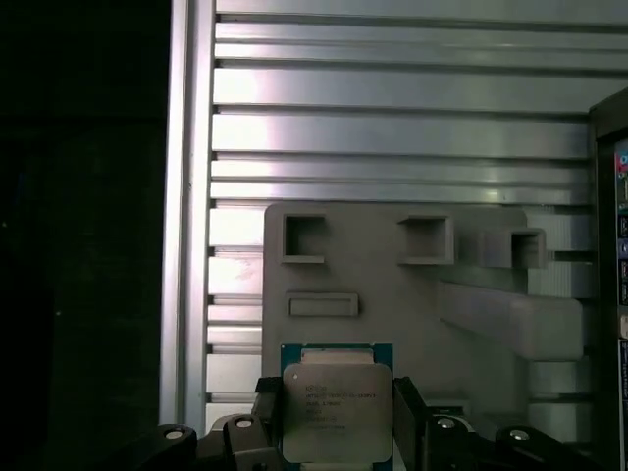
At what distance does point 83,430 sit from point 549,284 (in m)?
1.277

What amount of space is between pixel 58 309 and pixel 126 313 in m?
0.199

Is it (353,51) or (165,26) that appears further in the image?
(165,26)

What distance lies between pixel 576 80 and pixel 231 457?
1.296ft

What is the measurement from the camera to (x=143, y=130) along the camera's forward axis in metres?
1.156

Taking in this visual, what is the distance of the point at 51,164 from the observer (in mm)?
1147

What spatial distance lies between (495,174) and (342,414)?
0.262m

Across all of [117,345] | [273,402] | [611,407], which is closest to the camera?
[273,402]

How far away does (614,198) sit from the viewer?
1.020 ft

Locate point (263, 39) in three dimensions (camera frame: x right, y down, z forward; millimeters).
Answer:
(-42, -171, 332)

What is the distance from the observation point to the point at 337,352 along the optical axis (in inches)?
6.39

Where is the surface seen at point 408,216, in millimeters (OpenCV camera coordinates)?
(71, -17, 287)

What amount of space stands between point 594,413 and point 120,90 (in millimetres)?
1302

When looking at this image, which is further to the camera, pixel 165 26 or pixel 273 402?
pixel 165 26

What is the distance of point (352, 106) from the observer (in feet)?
1.082

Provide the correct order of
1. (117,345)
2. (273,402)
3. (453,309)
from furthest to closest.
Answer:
1. (117,345)
2. (453,309)
3. (273,402)

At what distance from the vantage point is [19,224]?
3.733 feet

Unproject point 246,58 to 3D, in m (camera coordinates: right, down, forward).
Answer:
(-0.056, -0.155, 0.331)

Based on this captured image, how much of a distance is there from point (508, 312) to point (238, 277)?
0.204 meters

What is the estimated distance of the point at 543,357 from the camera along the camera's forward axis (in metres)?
0.178

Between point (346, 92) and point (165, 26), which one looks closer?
point (346, 92)

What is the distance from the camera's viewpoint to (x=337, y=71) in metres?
0.331

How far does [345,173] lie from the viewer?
1.075 ft
